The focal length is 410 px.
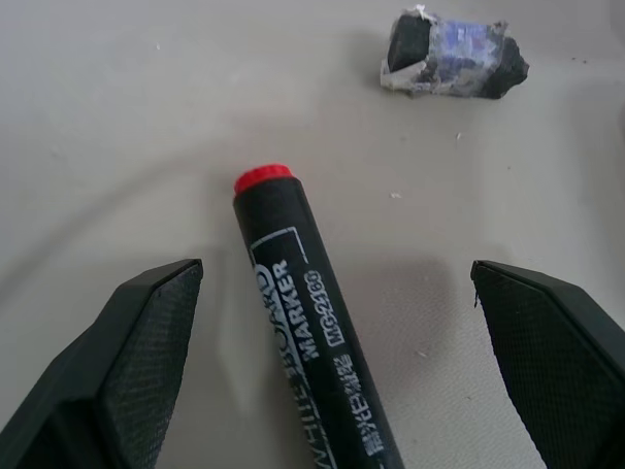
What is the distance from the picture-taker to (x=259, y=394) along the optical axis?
9.8 centimetres

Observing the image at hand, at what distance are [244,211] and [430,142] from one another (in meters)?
0.064

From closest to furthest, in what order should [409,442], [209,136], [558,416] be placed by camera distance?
[558,416] < [409,442] < [209,136]

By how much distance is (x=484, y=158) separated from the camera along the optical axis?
4.95 inches

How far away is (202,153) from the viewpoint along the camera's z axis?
11.8cm

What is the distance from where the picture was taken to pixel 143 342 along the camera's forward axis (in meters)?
0.068

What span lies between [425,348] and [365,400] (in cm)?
2.4

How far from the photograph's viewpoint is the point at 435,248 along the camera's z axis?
112 mm

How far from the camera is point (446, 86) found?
0.421 feet

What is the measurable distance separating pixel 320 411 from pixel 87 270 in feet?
0.225

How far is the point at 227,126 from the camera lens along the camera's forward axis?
121 mm

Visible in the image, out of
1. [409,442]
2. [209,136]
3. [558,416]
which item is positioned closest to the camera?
[558,416]

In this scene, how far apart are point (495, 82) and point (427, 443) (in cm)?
10.6

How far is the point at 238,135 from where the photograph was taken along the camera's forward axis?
0.396ft

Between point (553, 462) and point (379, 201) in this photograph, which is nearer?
point (553, 462)

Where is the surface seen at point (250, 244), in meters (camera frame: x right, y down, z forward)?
(-0.015, 0.002, 0.097)

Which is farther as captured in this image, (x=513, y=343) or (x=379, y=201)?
(x=379, y=201)

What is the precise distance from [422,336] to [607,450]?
0.154 ft

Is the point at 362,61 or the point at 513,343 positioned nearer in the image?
the point at 513,343

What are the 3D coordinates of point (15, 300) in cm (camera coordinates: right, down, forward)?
(-7.4, 1.6, 10.0)

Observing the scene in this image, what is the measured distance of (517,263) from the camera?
11.3cm

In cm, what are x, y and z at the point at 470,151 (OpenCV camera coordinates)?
(4.9, -2.6, 12.6)

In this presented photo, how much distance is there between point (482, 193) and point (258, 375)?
82 millimetres
